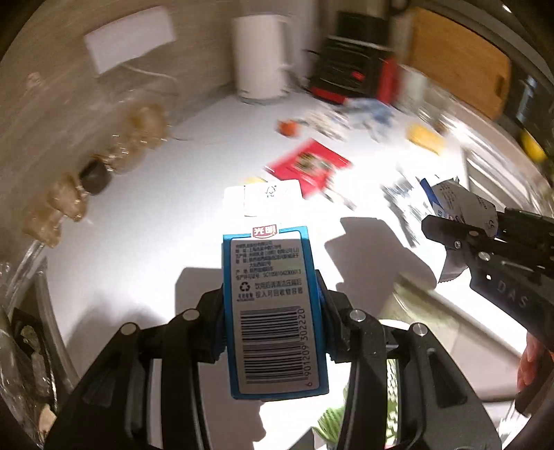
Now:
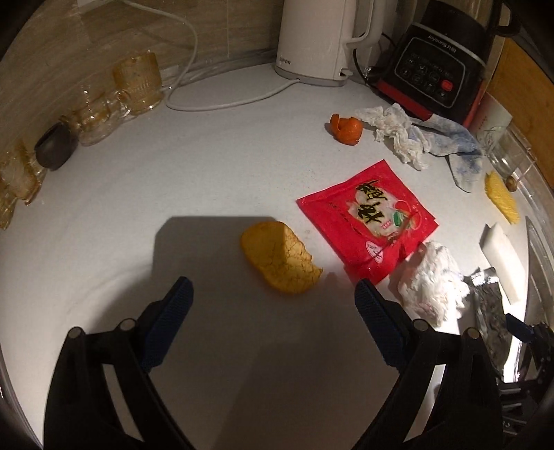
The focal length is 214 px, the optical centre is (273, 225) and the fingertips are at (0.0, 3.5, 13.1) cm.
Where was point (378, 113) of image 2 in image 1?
[308, 112]
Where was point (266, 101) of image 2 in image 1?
[237, 123]
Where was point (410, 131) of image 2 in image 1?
[332, 117]
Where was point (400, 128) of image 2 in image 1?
[324, 117]
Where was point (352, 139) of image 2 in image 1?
[294, 134]
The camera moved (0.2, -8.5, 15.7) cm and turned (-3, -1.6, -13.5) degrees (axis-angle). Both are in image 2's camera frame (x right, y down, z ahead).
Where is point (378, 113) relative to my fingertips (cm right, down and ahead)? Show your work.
Match in image 1: (308, 112)
Lens distortion: too large to triangulate
Depth ≈ 22.2 cm
Right of the camera ≈ 13.5 cm
Down from the camera ≈ -14.4 cm
Offset = (right, down, depth) - fingertips = (13.5, -14.4, 22.2) - (0.0, 3.5, 13.1) = (13.5, -17.9, 9.1) cm
Between the fingers? no
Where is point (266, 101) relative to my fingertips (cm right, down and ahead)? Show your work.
Match in image 1: (237, 123)
Lens distortion: too large to triangulate
Depth ≈ 26.7 cm
Right of the camera ≈ -1.0 cm
Down from the camera ≈ -17.7 cm
Offset = (right, down, depth) - fingertips = (-1.0, -17.7, 26.7) - (0.0, 3.5, 13.1) = (-1.0, -21.2, 13.6) cm
Between the fingers? no
